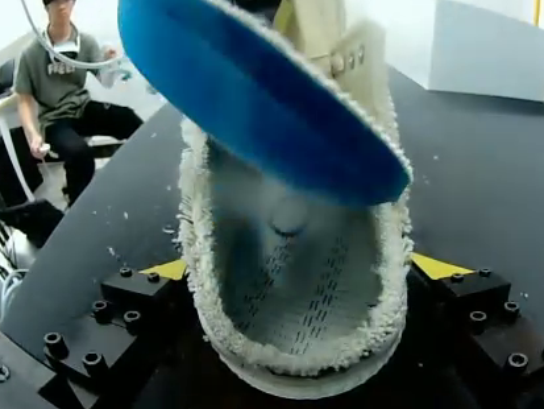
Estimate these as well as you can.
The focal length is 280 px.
The camera's distance to pixel x=109, y=205 is greater than its distance to pixel x=157, y=301 by 99 millimetres.
Looking through the camera, pixel x=403, y=342 is about 91 millimetres away.
A string stretched from pixel x=490, y=23 to pixel x=109, y=205 would measure 513 millimetres.
The depth of pixel x=411, y=102 is 293 millimetres.
In this image, the depth of pixel x=167, y=234 is roughly 153 millimetres.
Relative to the camera, pixel x=372, y=8 sits at a depth of 1199 millimetres.
Pixel x=167, y=234 and pixel x=411, y=102 are 304 millimetres apart.
Looking through the camera, pixel x=490, y=23 is about 248 millimetres away.
